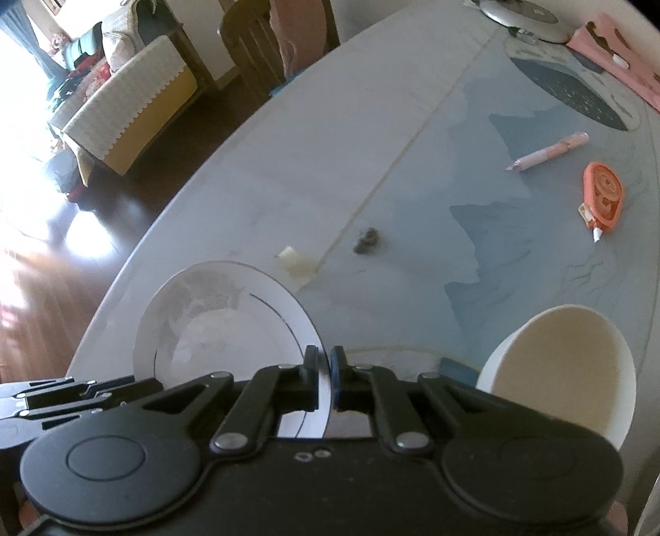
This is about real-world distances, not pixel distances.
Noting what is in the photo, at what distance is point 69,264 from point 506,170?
2.207 meters

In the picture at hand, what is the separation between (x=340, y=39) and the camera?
0.831 m

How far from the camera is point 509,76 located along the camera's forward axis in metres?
0.275

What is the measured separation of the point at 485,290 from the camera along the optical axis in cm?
20.6

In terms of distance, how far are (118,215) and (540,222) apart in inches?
74.81

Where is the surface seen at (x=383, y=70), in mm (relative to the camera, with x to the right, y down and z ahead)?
(73, -262, 313)

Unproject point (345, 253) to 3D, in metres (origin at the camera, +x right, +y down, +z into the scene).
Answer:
(0.017, -0.022, 0.240)

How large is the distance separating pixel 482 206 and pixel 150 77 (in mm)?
1692

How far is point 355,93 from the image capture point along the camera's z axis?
0.996 feet

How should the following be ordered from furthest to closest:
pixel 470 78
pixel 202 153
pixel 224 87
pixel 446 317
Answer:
pixel 224 87 → pixel 202 153 → pixel 470 78 → pixel 446 317

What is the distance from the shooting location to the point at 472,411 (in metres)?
0.072

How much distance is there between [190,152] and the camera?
1.465 meters

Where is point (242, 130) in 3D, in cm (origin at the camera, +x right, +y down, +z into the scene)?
(-9.6, -17.7, 32.1)

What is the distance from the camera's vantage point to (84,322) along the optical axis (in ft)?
4.199

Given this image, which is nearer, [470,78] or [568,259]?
[568,259]

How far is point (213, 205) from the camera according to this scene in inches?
11.35

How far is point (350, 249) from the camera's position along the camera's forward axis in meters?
0.240

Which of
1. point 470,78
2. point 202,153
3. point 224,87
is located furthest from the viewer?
point 224,87

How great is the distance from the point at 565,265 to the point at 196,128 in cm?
187.2

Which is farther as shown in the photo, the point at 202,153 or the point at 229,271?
the point at 202,153

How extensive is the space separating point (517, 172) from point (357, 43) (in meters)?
0.305

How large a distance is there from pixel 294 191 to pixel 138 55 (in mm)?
1580

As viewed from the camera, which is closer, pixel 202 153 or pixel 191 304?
pixel 191 304
